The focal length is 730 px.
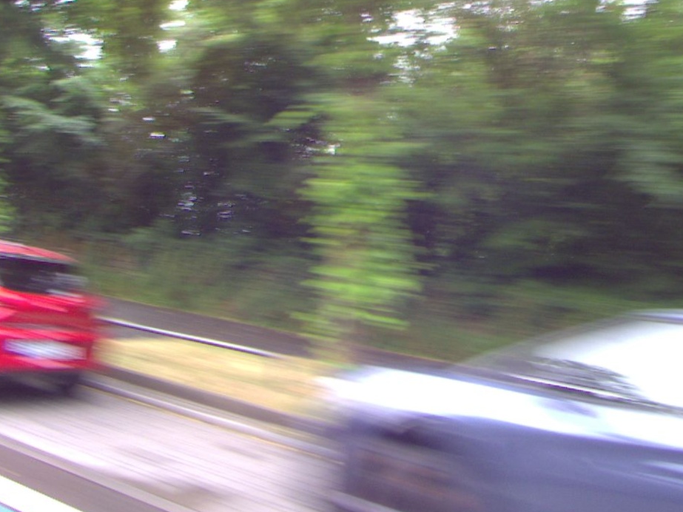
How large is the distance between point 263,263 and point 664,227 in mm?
8136

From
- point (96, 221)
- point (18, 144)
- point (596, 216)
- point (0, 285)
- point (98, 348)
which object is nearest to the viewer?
point (0, 285)

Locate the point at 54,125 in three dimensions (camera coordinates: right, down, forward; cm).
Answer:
(-686, -300, 1814)

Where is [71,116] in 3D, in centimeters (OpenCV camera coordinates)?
(-701, -349, 1972)

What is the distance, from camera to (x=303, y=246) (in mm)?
16953

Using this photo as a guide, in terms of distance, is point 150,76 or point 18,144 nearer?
point 150,76

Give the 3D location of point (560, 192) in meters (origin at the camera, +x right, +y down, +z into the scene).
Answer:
(3.81, -1.05, 12.47)

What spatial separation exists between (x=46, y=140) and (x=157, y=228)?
375cm

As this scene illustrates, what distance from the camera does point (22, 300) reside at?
6.52 metres

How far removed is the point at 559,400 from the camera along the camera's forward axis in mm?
3085

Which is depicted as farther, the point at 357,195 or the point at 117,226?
the point at 117,226

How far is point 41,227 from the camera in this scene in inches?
817

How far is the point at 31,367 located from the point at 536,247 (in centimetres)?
1050

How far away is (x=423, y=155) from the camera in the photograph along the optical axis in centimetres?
1363

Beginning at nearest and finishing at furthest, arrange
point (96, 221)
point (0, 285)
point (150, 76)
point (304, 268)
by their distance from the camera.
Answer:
1. point (0, 285)
2. point (304, 268)
3. point (150, 76)
4. point (96, 221)

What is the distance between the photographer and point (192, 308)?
15996mm

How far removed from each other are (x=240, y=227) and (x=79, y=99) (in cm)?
582

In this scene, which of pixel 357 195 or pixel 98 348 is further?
pixel 357 195

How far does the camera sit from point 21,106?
62.7ft

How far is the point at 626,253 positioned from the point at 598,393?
11946 millimetres

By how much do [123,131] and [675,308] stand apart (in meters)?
13.5

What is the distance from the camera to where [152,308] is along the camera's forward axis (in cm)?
1535

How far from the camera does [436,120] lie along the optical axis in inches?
488
